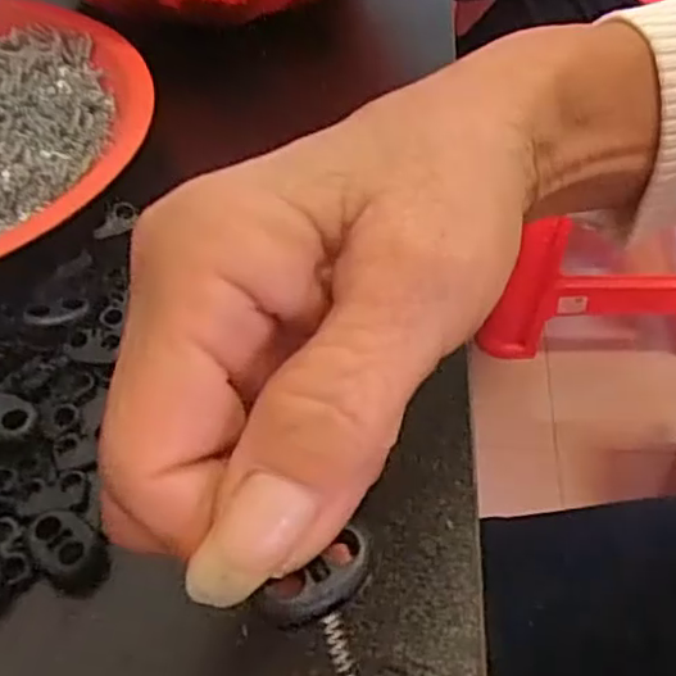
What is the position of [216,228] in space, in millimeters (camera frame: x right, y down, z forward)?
(-20, -19, 134)

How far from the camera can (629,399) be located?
3.615ft

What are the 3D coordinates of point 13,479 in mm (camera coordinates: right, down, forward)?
(-86, 37, 225)

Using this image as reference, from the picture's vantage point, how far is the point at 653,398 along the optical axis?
3.601 ft

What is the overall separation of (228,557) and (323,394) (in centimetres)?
2.9

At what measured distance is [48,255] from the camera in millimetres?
273

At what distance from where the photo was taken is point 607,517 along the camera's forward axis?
17.34 inches

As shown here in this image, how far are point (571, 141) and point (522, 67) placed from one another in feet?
0.08

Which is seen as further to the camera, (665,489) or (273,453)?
(665,489)

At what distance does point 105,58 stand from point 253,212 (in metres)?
0.23

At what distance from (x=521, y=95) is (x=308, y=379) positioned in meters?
0.09

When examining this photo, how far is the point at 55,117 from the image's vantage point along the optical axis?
313 mm

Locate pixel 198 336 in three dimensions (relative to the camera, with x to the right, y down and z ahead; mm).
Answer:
(-23, -1, 134)

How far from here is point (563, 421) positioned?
110.2 cm

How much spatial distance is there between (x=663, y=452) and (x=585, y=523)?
0.70 m

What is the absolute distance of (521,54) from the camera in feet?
0.57

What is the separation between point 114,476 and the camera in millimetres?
137

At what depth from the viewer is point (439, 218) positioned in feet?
0.44

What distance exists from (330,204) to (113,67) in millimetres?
222
